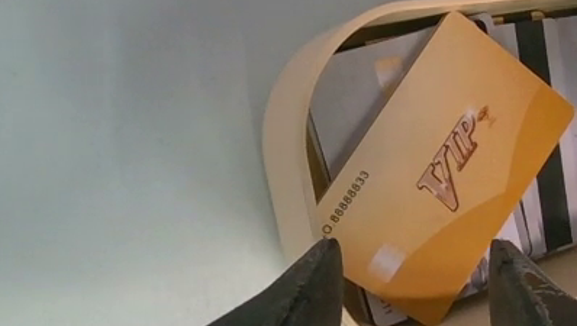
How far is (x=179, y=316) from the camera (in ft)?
0.632

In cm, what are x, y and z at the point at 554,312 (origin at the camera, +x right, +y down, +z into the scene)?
(4.1, 2.3, 9.1)

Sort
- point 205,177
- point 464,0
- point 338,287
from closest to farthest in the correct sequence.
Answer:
point 338,287, point 464,0, point 205,177

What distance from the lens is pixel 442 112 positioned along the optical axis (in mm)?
187

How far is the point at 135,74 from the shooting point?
0.614ft

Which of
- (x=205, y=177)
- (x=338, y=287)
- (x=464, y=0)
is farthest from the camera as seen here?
(x=205, y=177)

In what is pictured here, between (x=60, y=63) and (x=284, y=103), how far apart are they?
5.9 centimetres

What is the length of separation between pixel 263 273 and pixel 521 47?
0.118 m

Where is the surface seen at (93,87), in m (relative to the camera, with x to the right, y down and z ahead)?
(-0.051, -0.020, 0.184)

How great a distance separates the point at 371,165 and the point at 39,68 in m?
0.092

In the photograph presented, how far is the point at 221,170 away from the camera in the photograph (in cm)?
19.5

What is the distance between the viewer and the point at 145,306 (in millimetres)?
190

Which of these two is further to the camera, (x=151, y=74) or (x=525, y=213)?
(x=525, y=213)

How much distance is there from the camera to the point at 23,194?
0.180m

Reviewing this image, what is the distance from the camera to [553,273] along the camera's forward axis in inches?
8.23

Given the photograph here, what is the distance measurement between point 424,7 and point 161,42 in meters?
0.075

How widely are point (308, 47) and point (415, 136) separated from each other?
0.136ft

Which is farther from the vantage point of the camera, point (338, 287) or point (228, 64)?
point (228, 64)

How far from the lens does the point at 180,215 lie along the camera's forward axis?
7.55 inches

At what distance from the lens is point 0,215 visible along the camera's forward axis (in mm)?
178

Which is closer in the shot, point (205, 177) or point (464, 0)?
point (464, 0)

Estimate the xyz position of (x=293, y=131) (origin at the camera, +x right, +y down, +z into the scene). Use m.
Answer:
(0.002, -0.008, 0.164)

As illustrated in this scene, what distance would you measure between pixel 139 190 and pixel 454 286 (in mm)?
99
